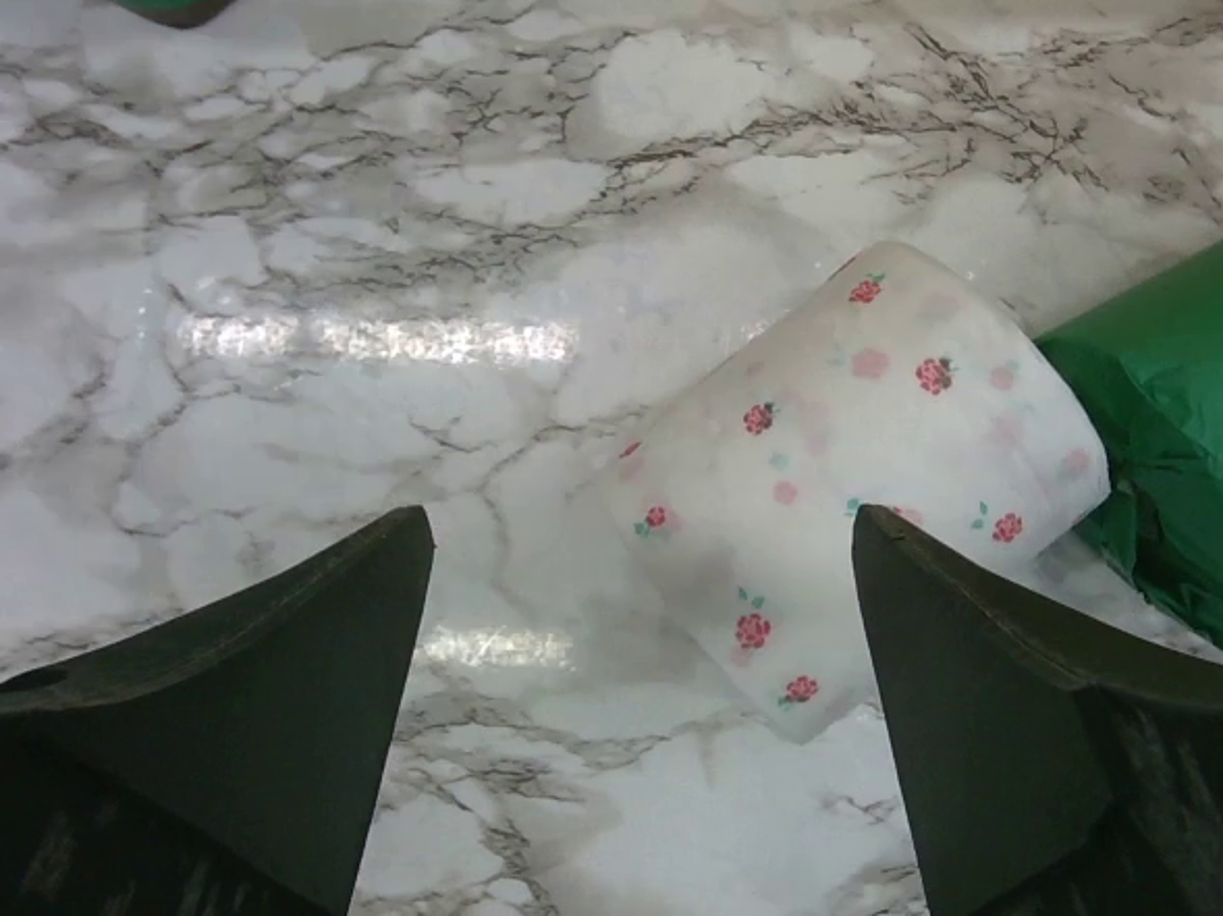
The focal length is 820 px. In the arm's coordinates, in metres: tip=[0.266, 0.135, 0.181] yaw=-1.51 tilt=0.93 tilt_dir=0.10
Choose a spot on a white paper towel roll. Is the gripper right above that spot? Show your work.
White paper towel roll: at (898, 391)
Spot straight below the gripper: (660, 509)
Gap right in the picture ≈ 0.062 m
Gap up in the picture ≈ 0.030 m
Picture right, in the arm's axes = (cos(yaw), sin(yaw)) = (cos(-1.51), sin(-1.51)) = (0.061, -0.998)
Picture up, in the arm's axes = (-sin(yaw), cos(yaw)) = (0.998, 0.061)
Move = gap right * picture right + gap up * picture up = 0.062 * (0.061, -0.998) + 0.030 * (0.998, 0.061) = (0.034, -0.060) m
Target = tip + move = (0.266, 0.135) + (0.034, -0.060) = (0.300, 0.075) m
Distance to move = sqrt(0.034^2 + (-0.060)^2) = 0.069 m
Lined up (within 0.02 m)? 0.069 >= 0.02, so no
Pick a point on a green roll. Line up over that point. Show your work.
Green roll: at (1197, 374)
Spot straight below the gripper: (660, 509)
Gap right in the picture ≈ 0.138 m
Gap up in the picture ≈ 0.034 m
Picture right, in the arm's axes = (cos(yaw), sin(yaw)) = (cos(-1.51), sin(-1.51)) = (0.061, -0.998)
Picture up, in the arm's axes = (-sin(yaw), cos(yaw)) = (0.998, 0.061)
Move = gap right * picture right + gap up * picture up = 0.138 * (0.061, -0.998) + 0.034 * (0.998, 0.061) = (0.042, -0.136) m
Target = tip + move = (0.266, 0.135) + (0.042, -0.136) = (0.308, -0.001) m
Distance to move = sqrt(0.042^2 + (-0.136)^2) = 0.142 m
Already lined up (within 0.02 m)? 0.142 >= 0.02, so no
